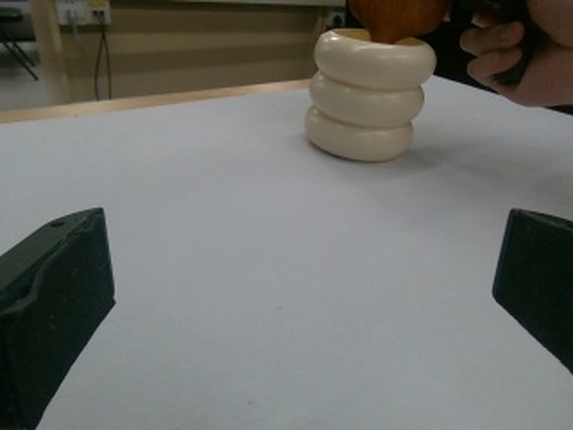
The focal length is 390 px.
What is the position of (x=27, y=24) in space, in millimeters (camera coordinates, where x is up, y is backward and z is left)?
(1341, -2599, 1817)

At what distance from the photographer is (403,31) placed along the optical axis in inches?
13.01

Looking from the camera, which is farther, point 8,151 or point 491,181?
point 491,181

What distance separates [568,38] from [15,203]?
40.1 centimetres

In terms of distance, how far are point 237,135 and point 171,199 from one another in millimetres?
136

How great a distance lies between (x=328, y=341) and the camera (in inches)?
7.33

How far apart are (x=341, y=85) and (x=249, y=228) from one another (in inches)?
6.20

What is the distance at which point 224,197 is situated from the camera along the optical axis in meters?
0.283

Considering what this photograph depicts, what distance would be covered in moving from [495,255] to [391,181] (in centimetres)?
10.3

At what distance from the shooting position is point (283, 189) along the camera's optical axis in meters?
0.305

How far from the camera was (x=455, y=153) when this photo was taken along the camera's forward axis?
40.6 cm

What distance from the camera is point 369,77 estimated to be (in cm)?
31.6

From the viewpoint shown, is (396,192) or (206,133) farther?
(206,133)

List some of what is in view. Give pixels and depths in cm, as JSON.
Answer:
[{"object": "holder", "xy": [369, 99], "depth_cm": 32.5}]

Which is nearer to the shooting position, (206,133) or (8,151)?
(8,151)

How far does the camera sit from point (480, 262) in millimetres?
254

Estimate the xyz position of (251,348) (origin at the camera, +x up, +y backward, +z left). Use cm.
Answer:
(-6.1, -17.7, 1.6)

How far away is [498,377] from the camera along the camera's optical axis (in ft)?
0.594
